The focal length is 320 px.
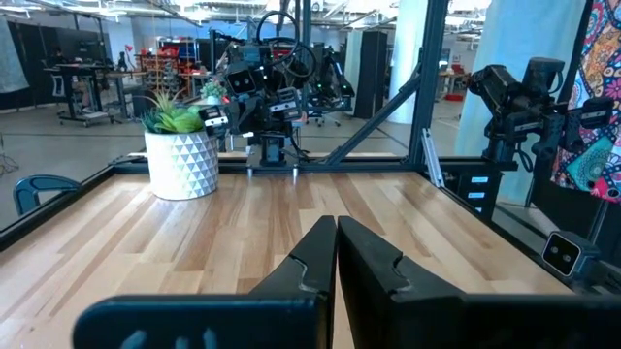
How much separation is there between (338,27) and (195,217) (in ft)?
16.191

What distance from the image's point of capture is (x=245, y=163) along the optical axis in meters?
0.798

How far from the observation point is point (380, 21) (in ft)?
15.939

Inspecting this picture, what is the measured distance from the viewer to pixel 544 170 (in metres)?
2.533

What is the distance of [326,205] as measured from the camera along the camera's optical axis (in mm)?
601

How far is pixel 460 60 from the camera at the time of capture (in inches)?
185.27

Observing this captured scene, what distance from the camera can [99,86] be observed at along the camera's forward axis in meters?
4.930

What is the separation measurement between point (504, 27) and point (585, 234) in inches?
64.57

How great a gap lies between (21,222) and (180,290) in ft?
1.018

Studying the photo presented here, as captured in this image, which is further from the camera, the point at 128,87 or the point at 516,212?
the point at 128,87

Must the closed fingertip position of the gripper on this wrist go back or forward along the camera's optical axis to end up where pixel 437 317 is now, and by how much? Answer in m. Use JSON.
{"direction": "back", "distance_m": 0.067}

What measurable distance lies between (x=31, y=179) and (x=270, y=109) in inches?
17.52

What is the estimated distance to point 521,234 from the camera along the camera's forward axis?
2.350 meters

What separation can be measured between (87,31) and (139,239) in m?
5.791

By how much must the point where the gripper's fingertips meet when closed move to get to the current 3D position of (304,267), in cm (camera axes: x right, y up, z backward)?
(-1.2, -0.1, 4.1)

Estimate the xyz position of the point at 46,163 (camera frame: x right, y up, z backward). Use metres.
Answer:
(-2.738, 0.141, -3.195)

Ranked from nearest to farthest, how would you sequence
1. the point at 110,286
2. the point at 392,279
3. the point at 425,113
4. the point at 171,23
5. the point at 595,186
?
the point at 392,279 < the point at 110,286 < the point at 425,113 < the point at 595,186 < the point at 171,23

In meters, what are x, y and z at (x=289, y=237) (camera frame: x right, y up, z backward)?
(-0.035, -0.093, -0.482)

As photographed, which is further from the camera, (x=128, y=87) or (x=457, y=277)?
(x=128, y=87)

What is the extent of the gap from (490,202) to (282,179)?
1.857 ft

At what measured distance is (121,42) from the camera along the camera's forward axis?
15.783ft

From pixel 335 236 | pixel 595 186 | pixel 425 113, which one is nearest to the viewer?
pixel 335 236

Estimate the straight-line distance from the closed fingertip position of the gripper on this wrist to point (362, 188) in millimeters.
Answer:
584

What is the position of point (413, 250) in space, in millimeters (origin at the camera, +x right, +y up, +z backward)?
(147, -107, -456)

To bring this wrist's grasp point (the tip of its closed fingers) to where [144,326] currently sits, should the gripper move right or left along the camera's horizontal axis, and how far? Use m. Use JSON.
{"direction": "left", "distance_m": 0.029}

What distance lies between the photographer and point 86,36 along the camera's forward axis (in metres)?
4.736
